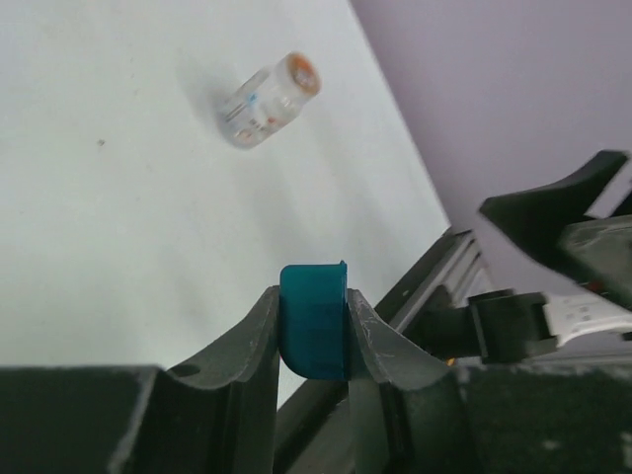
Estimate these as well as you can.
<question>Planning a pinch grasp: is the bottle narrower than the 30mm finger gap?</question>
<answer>no</answer>
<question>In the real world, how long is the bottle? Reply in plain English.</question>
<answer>It comes to about 101mm.</answer>
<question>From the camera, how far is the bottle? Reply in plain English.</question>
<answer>That's 325mm.</answer>
